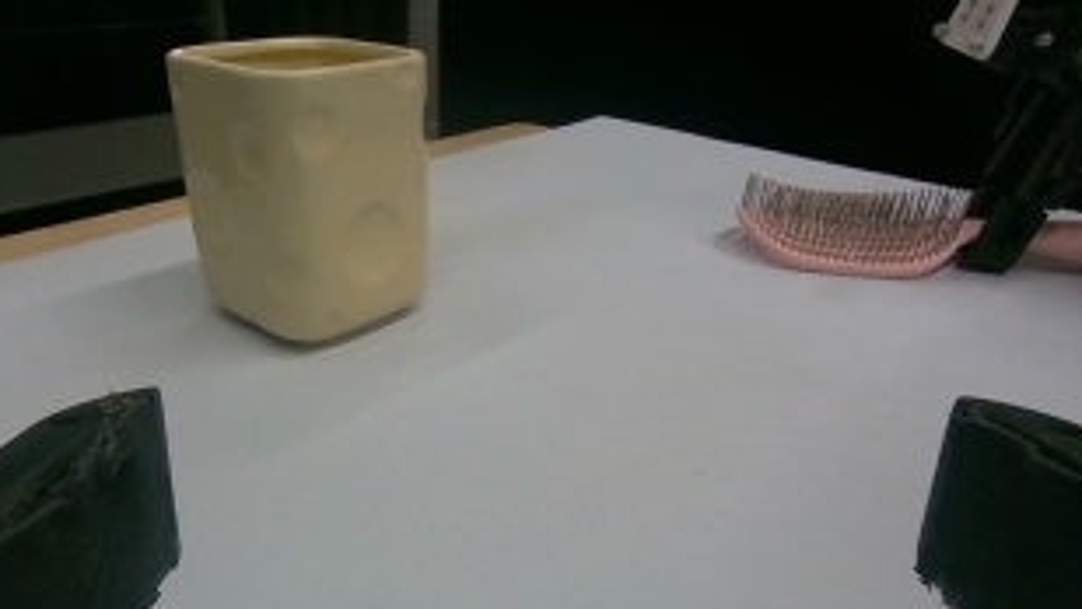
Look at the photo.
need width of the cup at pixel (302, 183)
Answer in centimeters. 9.7 cm
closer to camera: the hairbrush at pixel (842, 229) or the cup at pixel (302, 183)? The cup
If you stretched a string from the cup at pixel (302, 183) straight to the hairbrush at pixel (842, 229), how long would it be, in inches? 12.1 in
